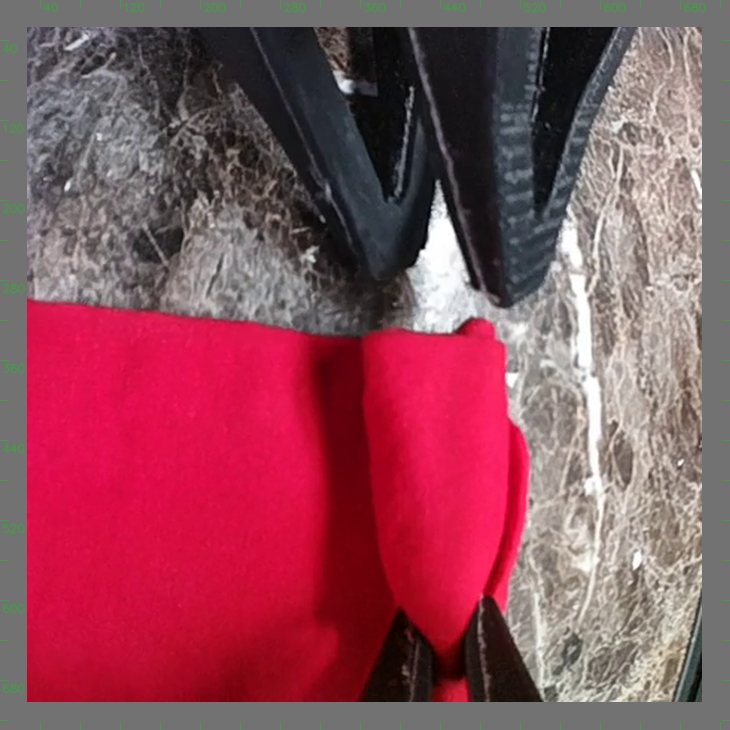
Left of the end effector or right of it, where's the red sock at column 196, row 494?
left
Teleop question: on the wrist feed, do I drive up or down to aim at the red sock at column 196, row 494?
up
